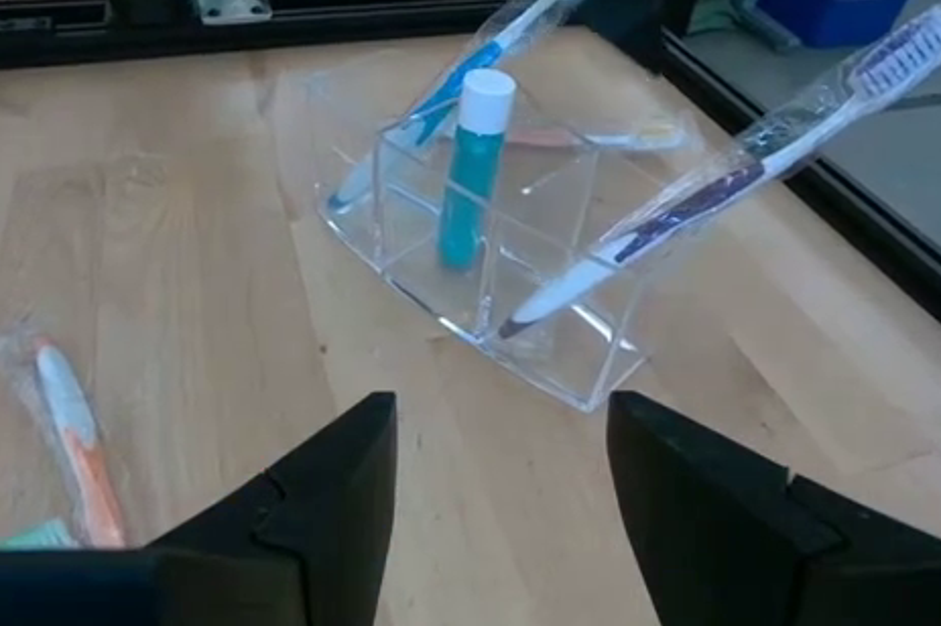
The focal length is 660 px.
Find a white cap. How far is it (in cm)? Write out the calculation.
Position in the image: (486, 86)
Opposite edges: (480, 132), (492, 70)
Apparent size = sqrt((492 - 480)^2 + (132 - 70)^2) = 63 px
Physical size ≈ 2.7 cm
Distance from the camera = focal length * physical size / apparent size = 660 * 2.7 / 63 = 28.3 cm
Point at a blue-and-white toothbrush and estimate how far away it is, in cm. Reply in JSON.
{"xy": [685, 212], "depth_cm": 19.7}
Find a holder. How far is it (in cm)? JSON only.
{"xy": [568, 190], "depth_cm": 38.8}
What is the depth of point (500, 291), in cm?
32.2
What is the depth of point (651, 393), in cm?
28.4
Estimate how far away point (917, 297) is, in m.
0.334
